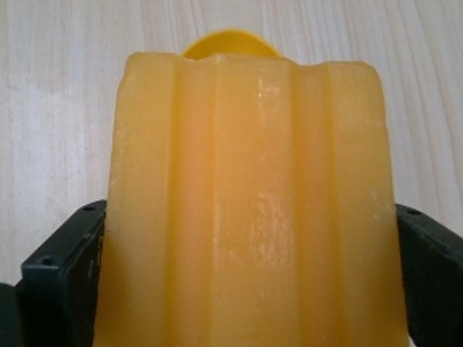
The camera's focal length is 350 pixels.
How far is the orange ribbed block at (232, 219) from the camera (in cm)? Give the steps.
Physical span ≈ 6.6 cm
Edge pixels: (106, 219), (394, 219)
Span in pixels = 394 − 106 = 288 px
Distance from the camera = focal length × physical span / span in pixels = 350 × 6.6 / 288 = 8.0 cm
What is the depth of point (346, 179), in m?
0.08
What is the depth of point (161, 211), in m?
0.08
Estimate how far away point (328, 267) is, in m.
0.08
